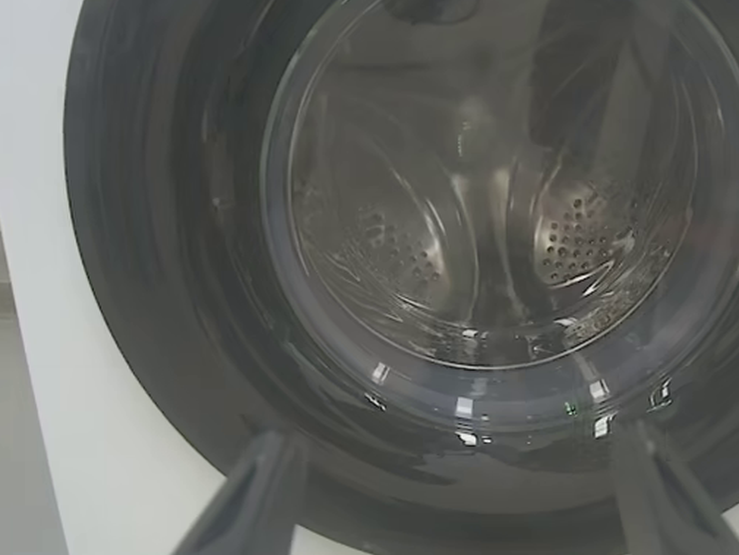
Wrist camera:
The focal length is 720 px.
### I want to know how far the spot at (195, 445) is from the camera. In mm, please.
~464 mm.

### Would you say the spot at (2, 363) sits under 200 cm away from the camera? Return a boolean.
True

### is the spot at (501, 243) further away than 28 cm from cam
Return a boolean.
True

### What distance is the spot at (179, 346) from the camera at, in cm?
~44.4 cm.

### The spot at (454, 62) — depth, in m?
~0.430 m.

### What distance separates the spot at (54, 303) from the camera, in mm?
~467 mm.

